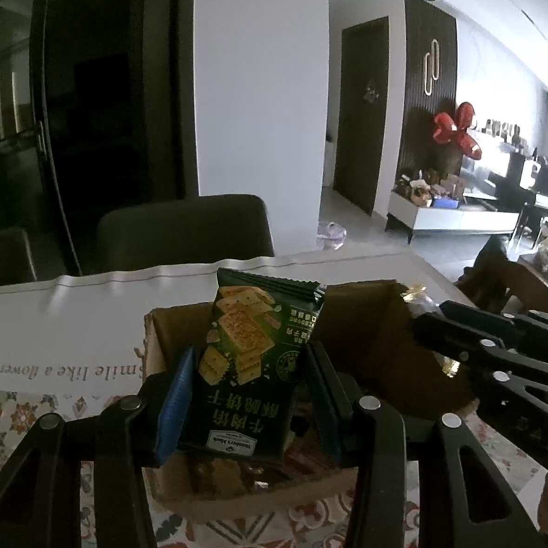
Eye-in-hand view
From this photo, how wide is the green cracker packet @ (264, 318)? Roughly is fine. About 4 cm.
closest to cam between the large brown cardboard box @ (362, 326) and the green cracker packet @ (264, 318)? The green cracker packet.
